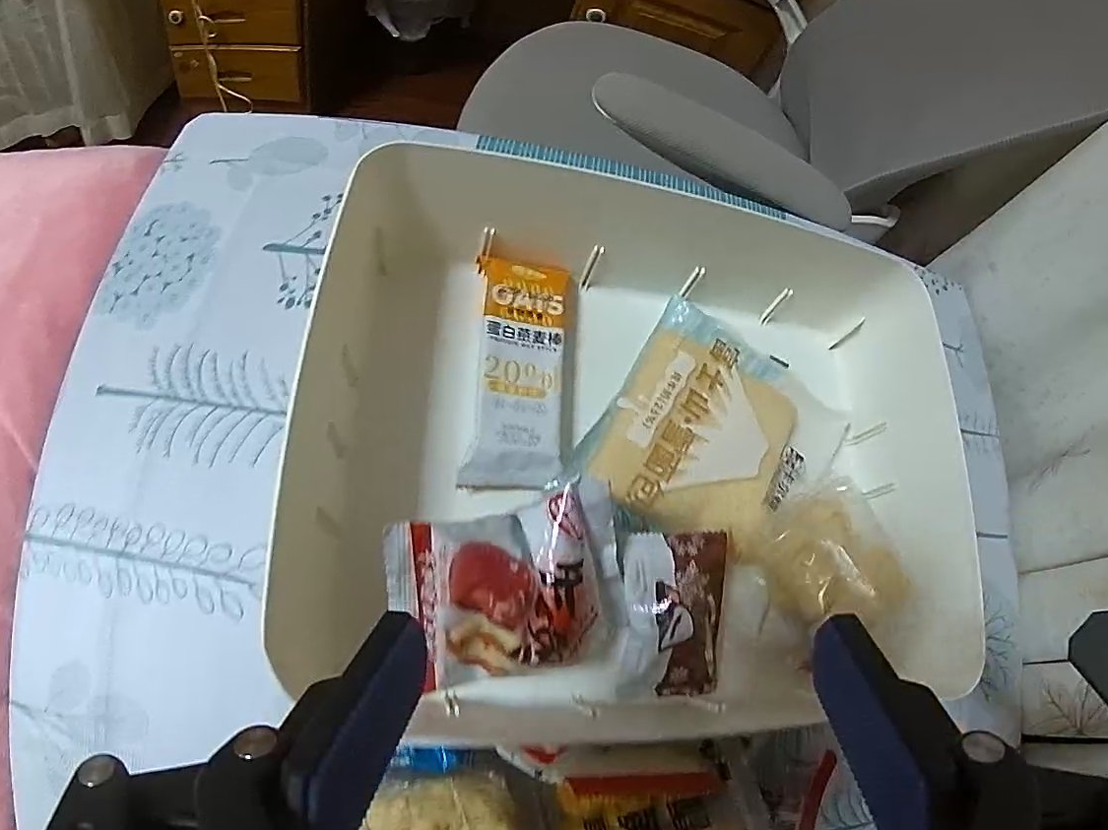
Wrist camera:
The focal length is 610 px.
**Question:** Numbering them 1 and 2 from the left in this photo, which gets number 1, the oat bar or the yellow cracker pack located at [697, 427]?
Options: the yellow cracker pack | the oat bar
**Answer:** the oat bar

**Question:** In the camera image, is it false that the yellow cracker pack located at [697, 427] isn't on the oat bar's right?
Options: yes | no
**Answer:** yes

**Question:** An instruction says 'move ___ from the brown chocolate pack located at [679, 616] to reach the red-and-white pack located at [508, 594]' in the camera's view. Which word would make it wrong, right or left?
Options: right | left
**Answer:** right

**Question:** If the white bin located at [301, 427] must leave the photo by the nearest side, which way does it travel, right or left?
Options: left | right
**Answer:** left

